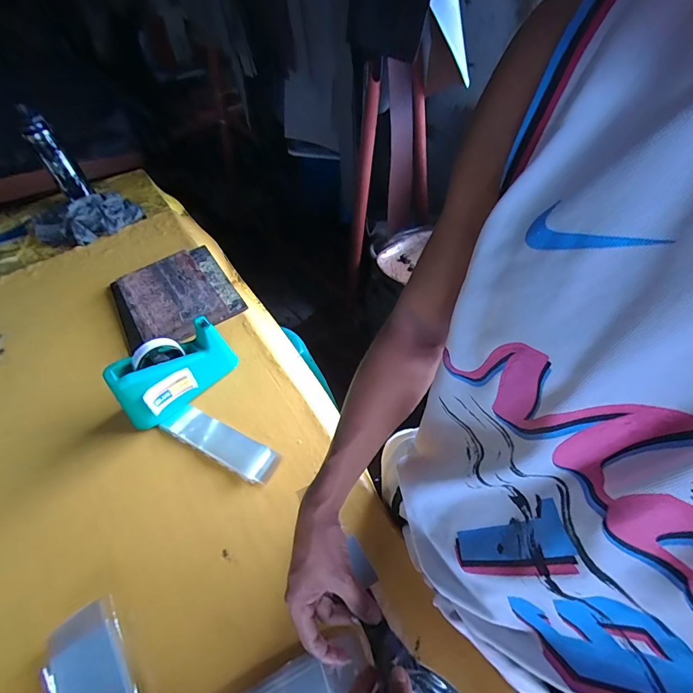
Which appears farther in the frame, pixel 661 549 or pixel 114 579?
pixel 114 579

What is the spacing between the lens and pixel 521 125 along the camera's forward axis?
20.0 cm

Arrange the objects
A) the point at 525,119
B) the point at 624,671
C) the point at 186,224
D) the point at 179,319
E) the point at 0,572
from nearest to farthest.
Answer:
the point at 525,119
the point at 624,671
the point at 0,572
the point at 179,319
the point at 186,224

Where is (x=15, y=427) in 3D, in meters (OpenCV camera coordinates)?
(-0.608, 0.150, 0.695)

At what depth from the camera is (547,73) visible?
0.603 ft

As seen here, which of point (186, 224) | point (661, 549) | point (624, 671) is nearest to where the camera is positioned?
point (661, 549)

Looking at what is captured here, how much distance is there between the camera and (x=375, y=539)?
0.51 m

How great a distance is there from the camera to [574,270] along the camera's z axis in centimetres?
17.8

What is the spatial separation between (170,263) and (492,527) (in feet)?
2.93

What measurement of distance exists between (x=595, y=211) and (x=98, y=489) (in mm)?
698

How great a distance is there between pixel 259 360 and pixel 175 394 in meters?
0.16

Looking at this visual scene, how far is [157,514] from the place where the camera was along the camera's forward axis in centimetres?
54.7

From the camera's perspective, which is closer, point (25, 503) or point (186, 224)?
point (25, 503)

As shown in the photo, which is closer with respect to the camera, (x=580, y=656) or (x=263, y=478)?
(x=580, y=656)

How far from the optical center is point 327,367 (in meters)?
1.86

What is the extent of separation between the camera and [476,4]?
3.909ft

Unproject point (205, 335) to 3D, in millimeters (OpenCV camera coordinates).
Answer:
(-247, -20, 664)

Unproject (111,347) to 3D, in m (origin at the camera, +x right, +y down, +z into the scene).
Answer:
(-0.484, 0.002, 0.778)

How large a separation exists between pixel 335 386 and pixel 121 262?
108.7 cm

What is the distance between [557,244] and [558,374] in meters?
0.07

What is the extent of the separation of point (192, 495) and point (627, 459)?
552 millimetres

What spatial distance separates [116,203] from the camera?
1.09 metres

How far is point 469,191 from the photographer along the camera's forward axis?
25.0cm
